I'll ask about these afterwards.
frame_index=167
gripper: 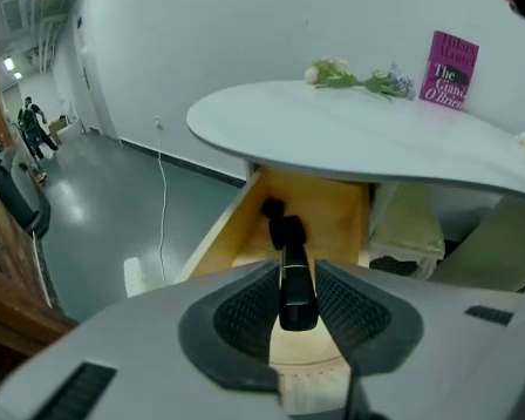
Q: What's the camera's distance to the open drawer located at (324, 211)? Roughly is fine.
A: 0.38m.
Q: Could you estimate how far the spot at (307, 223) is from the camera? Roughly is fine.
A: 0.37m.
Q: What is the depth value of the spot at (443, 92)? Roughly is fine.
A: 0.30m.
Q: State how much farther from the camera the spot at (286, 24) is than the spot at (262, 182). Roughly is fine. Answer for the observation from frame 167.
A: 0.08m.
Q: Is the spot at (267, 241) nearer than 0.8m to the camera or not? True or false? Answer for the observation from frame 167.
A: True.
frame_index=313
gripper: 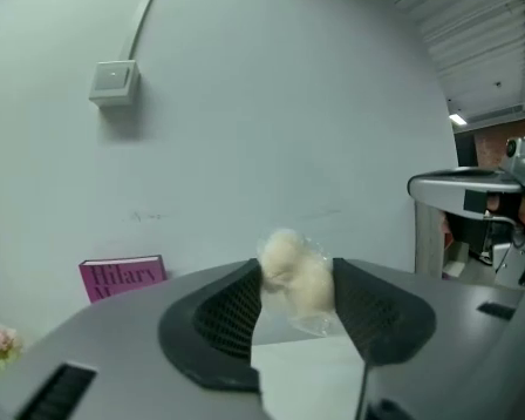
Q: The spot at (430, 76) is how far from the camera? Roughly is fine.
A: 0.71m.
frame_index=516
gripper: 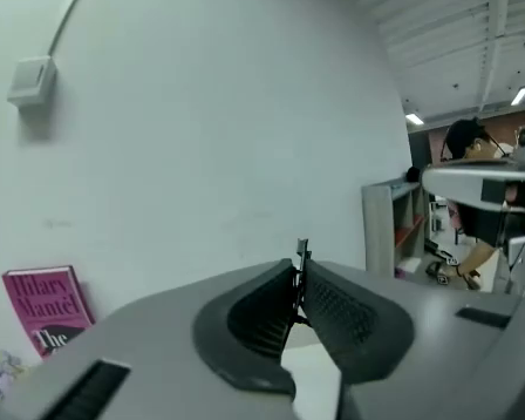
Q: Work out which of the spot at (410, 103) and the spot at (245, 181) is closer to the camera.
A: The spot at (245, 181).
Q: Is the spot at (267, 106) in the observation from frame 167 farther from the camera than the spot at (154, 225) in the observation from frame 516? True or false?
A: False.
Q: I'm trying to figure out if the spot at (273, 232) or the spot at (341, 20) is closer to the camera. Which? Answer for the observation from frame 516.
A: The spot at (273, 232).
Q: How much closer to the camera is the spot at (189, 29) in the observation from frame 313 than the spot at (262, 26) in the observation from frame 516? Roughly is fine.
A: 0.09m.
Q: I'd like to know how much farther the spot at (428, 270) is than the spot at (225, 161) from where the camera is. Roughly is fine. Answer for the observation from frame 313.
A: 0.20m.
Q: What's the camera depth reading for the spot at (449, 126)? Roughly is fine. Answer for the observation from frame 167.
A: 0.21m.
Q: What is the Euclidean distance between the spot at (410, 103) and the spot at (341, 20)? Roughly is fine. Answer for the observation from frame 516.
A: 3.49m.
